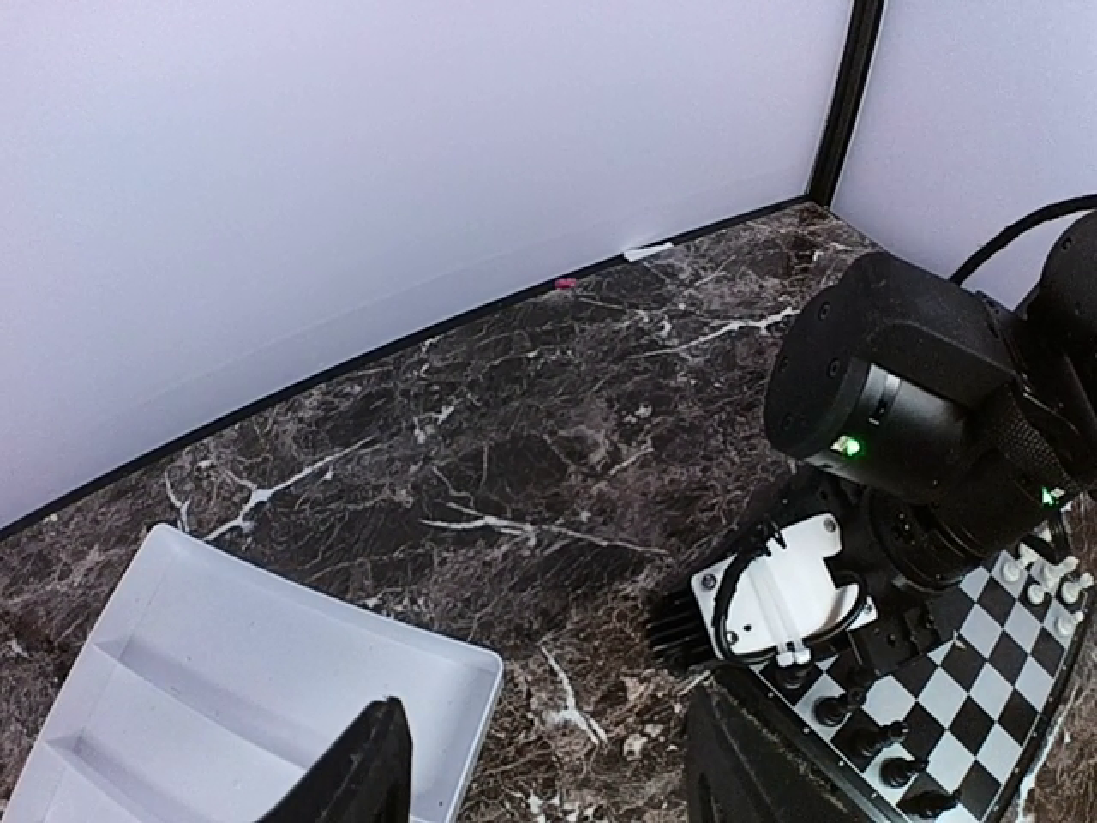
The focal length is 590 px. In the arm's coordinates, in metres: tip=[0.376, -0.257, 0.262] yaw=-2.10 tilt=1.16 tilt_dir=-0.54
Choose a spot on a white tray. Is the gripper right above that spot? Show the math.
White tray: at (218, 672)
Where the gripper would land: (537, 812)
Error right in the picture ~ -0.207 m
Error up in the picture ~ 0.070 m
Picture right, in the arm's axes = (cos(yaw), sin(yaw)) = (cos(-2.10), sin(-2.10)) = (-0.505, -0.863)
Picture up, in the arm's axes = (-sin(yaw), cos(yaw)) = (0.863, -0.505)
Move = error right * picture right + error up * picture up = -0.207 * (-0.505, -0.863) + 0.070 * (0.863, -0.505) = (0.165, 0.143) m
Target = tip + move = (0.376, -0.257) + (0.165, 0.143) = (0.541, -0.114) m
Distance to move = sqrt(0.165**2 + 0.143**2) = 0.218 m
Lined up (within 0.02 m)? 0.218 >= 0.02, so no
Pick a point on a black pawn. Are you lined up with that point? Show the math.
Black pawn: at (832, 710)
Where the gripper would land: (537, 812)
Error right in the picture ~ 0.173 m
Error up in the picture ~ 0.041 m
Picture right, in the arm's axes = (cos(yaw), sin(yaw)) = (cos(-2.10), sin(-2.10)) = (-0.505, -0.863)
Picture up, in the arm's axes = (-sin(yaw), cos(yaw)) = (0.863, -0.505)
Move = error right * picture right + error up * picture up = 0.173 * (-0.505, -0.863) + 0.041 * (0.863, -0.505) = (-0.052, -0.170) m
Target = tip + move = (0.376, -0.257) + (-0.052, -0.170) = (0.324, -0.427) m
Distance to move = sqrt((-0.052)**2 + (-0.170)**2) = 0.178 m
Lined up (within 0.02 m)? 0.178 >= 0.02, so no
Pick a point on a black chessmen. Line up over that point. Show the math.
Black chessmen: at (869, 744)
Where the gripper would land: (537, 812)
Error right in the picture ~ 0.193 m
Error up in the picture ~ 0.014 m
Picture right, in the arm's axes = (cos(yaw), sin(yaw)) = (cos(-2.10), sin(-2.10)) = (-0.505, -0.863)
Picture up, in the arm's axes = (-sin(yaw), cos(yaw)) = (0.863, -0.505)
Move = error right * picture right + error up * picture up = 0.193 * (-0.505, -0.863) + 0.014 * (0.863, -0.505) = (-0.085, -0.174) m
Target = tip + move = (0.376, -0.257) + (-0.085, -0.174) = (0.291, -0.431) m
Distance to move = sqrt((-0.085)**2 + (-0.174)**2) = 0.194 m
Lined up before moving (within 0.02 m)? 0.194 >= 0.02, so no
